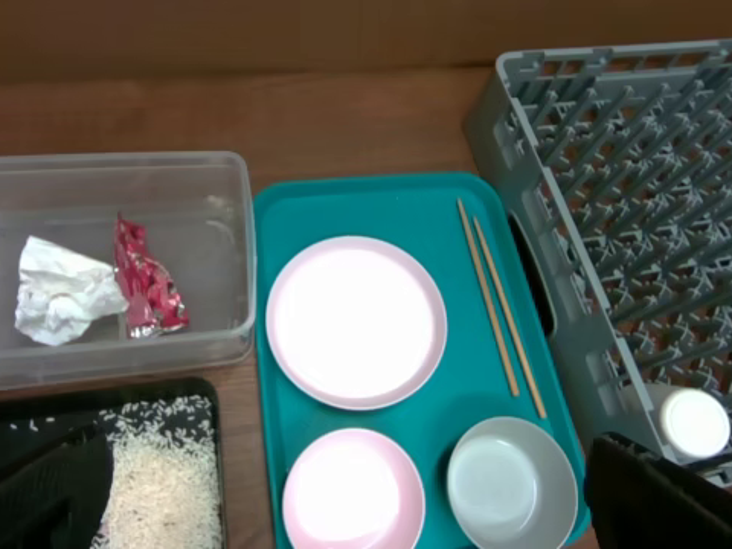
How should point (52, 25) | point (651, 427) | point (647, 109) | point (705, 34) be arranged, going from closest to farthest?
point (651, 427) < point (52, 25) < point (647, 109) < point (705, 34)

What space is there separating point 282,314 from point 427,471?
0.685ft

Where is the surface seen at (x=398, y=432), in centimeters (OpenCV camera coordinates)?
(3.2, 15.5, 48.8)

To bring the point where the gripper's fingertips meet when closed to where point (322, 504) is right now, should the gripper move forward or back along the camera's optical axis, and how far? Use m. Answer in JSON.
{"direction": "forward", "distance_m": 0.347}

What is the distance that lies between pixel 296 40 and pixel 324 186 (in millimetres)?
197

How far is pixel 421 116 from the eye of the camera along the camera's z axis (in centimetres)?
66.5

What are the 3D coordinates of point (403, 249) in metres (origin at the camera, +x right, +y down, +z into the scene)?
(0.042, -0.029, 0.572)

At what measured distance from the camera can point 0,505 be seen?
0.212ft

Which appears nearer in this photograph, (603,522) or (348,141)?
(603,522)

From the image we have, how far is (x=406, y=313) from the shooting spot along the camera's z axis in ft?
1.748

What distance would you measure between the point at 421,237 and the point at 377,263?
0.228 ft

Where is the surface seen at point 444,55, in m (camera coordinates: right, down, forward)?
(0.108, -0.301, 0.683)

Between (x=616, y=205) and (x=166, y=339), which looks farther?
(x=616, y=205)

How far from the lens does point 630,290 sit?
0.590 meters

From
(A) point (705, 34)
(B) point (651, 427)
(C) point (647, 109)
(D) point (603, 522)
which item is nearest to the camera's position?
(D) point (603, 522)

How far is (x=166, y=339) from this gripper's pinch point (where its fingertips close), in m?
0.332

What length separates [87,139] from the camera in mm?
569

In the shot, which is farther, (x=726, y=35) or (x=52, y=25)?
(x=726, y=35)

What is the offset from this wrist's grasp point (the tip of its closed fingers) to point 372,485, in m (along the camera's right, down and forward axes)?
(0.010, 0.160, 0.360)

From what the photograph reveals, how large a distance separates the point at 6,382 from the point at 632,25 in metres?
0.859

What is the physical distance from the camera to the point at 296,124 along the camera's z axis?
626 mm

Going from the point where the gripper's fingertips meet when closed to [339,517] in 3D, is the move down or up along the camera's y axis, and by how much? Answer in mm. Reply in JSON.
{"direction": "down", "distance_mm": 184}

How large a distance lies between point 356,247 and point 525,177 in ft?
0.668

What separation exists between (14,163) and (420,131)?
0.454m

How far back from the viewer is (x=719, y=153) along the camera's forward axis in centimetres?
69.8

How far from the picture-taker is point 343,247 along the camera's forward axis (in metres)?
0.543

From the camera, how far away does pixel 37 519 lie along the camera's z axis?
0.238 ft
